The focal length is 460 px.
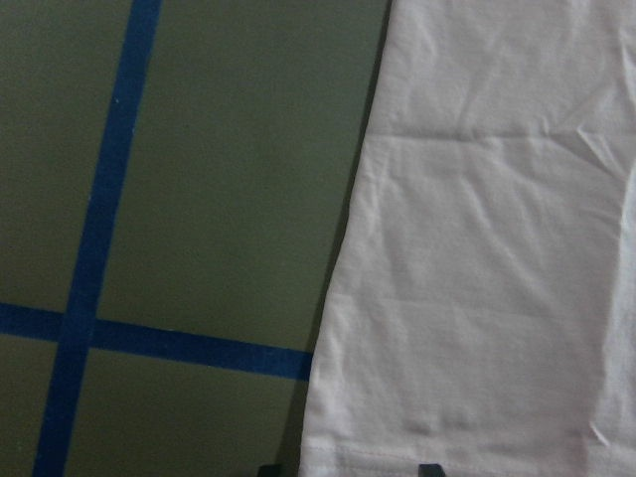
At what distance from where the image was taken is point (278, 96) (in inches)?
6.82

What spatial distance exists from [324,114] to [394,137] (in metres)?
0.03

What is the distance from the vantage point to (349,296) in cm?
16.9

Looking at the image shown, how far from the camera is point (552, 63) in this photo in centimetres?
18.0

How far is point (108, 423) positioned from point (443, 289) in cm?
12.9

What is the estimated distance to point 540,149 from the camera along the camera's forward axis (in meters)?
0.18

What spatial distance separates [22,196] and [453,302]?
0.16 meters

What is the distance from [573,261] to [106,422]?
7.12 inches

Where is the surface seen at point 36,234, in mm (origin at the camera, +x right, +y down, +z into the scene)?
(-100, -3, 163)

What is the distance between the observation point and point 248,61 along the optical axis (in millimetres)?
173

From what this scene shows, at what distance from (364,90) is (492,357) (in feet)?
0.36

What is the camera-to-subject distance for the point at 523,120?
0.18 metres

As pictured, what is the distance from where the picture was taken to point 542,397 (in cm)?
17.2

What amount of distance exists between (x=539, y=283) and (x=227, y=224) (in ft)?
0.39

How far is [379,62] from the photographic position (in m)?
0.18

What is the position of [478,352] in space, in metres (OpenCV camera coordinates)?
(0.059, 0.041, 0.171)

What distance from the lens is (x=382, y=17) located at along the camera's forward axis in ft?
0.58

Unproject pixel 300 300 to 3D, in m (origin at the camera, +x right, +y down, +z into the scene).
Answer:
(-0.007, 0.022, 0.170)
